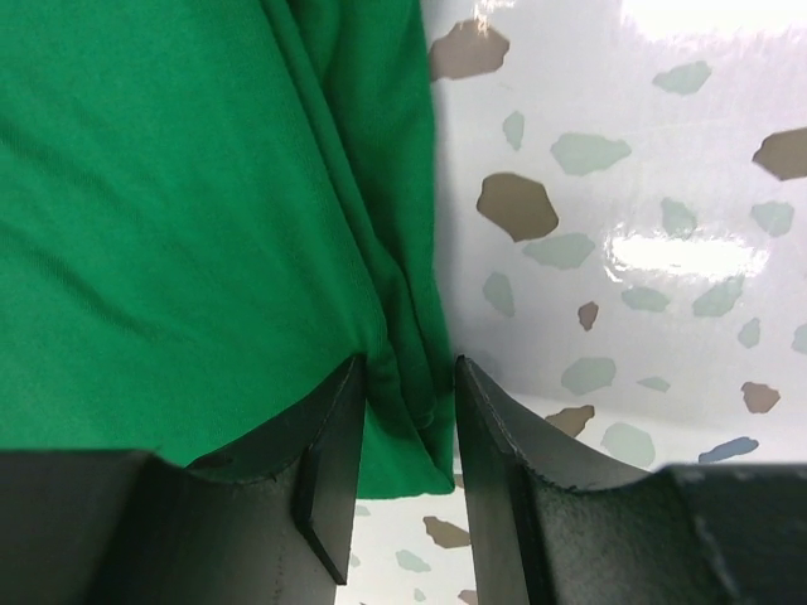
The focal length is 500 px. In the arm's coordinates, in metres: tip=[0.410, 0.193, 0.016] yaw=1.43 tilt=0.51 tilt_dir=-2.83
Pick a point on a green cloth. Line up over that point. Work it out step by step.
Green cloth: pixel (217, 219)
Where the gripper would land: (408, 369)
Error right in the picture: about -0.052 m
Error up in the picture: about 0.044 m
Picture right, in the arm's axes = (cos(yaw), sin(yaw)) = (cos(1.43), sin(1.43)) = (0.140, 0.990)
Picture up, in the arm's axes = (-sin(yaw), cos(yaw)) = (-0.990, 0.140)
Move = error right * picture right + error up * picture up = -0.052 * (0.140, 0.990) + 0.044 * (-0.990, 0.140) = (-0.051, -0.045) m
New position = tip + move = (0.410, 0.193) + (-0.051, -0.045) = (0.359, 0.148) m
Distance to move = sqrt((-0.051)^2 + (-0.045)^2) = 0.068 m
Lined up before moving (within 0.02 m)? 0.068 >= 0.02, so no
